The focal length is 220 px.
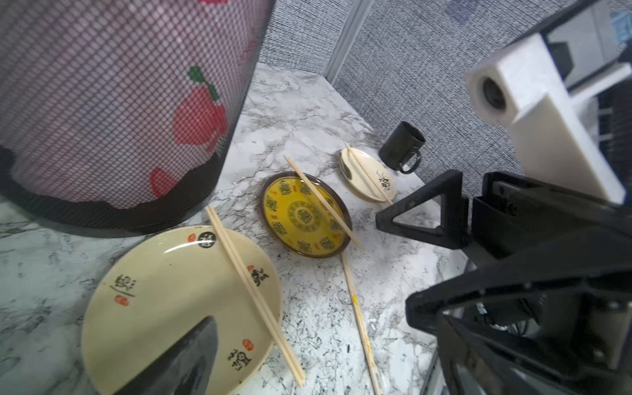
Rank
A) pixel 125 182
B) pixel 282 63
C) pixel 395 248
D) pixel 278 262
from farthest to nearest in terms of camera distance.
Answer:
pixel 282 63 → pixel 395 248 → pixel 278 262 → pixel 125 182

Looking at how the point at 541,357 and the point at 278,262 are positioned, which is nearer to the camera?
the point at 541,357

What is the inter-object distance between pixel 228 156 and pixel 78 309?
0.734 ft

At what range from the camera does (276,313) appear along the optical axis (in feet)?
0.733

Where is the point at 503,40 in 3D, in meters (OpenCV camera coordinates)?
(0.426, -0.357, 0.524)

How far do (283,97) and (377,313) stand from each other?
1.555 ft

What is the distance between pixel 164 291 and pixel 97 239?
0.248 ft

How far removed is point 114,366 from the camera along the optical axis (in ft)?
0.511

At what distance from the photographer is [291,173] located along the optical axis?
359 millimetres

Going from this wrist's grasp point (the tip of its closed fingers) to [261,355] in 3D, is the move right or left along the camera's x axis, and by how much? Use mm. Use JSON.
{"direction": "left", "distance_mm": 55}

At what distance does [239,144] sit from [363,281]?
28.2 cm

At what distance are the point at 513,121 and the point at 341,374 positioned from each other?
0.833 feet

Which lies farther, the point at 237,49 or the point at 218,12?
the point at 237,49

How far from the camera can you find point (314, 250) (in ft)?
0.998

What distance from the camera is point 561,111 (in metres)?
0.099

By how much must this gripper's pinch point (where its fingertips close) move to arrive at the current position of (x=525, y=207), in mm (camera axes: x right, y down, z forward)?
(110, -47, 24)

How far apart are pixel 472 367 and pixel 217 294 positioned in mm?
218

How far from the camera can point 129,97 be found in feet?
0.455

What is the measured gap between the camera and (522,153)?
129 mm

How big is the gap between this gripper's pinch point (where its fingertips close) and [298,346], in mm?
164

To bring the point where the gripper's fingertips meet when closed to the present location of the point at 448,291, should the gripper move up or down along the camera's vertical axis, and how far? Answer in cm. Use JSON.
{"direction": "up", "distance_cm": 1.7}

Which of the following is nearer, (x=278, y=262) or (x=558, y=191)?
(x=558, y=191)

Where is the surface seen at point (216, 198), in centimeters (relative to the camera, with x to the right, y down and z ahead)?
(-13.8, -0.3, 28.5)

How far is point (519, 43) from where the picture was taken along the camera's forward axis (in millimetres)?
98

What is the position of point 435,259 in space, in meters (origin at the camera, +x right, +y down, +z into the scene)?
(0.224, 0.109, 0.442)

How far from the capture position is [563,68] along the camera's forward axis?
3.72 inches

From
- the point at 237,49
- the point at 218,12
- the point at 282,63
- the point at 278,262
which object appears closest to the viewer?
the point at 218,12
